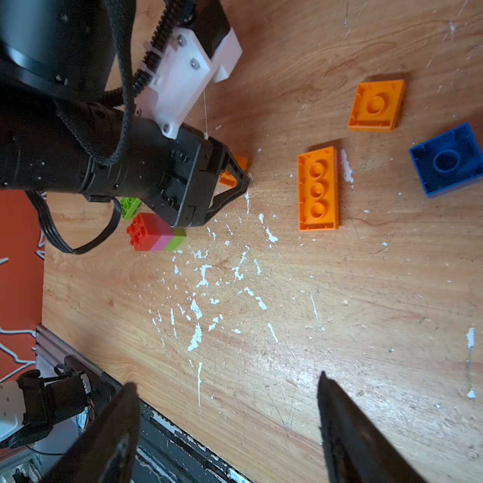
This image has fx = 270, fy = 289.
Which is closest to the pincers, the lime green lego brick seen at 178,239 or the small orange brick seen at 380,96?
small orange brick
